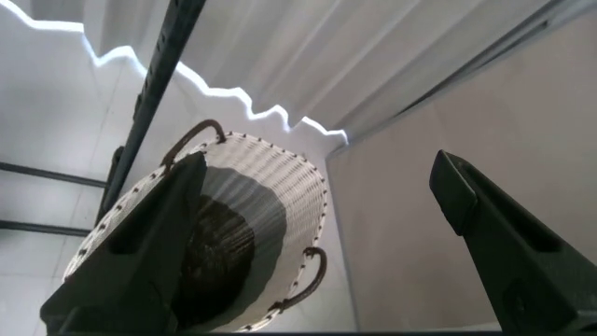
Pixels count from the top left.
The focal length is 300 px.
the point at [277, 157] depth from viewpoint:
29 in
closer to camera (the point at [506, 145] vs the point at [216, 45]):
the point at [506, 145]
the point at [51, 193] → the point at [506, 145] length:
50 in
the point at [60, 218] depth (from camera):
29 in
